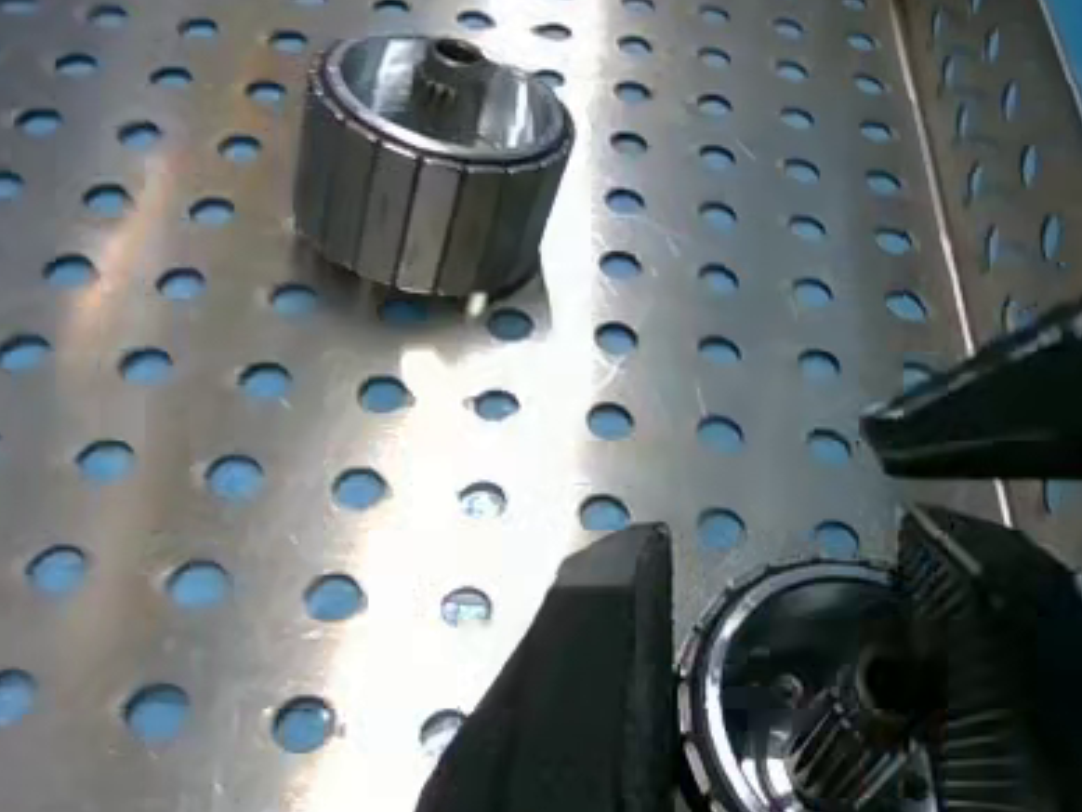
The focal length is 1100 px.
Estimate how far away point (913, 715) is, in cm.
9.0
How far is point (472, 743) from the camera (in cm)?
7.0
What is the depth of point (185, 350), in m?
0.158
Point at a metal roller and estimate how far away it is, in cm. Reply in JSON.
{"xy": [436, 146], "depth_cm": 15.0}
